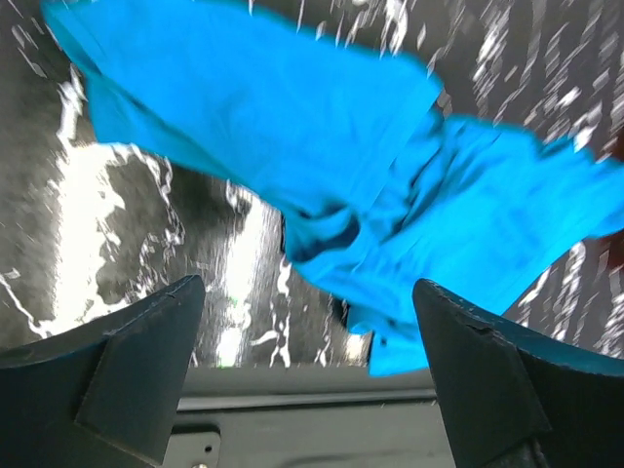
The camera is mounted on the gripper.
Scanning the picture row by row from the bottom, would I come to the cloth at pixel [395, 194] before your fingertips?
No.

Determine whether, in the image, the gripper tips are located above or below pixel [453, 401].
Above.

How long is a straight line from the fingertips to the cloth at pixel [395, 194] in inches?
6.9 inches.

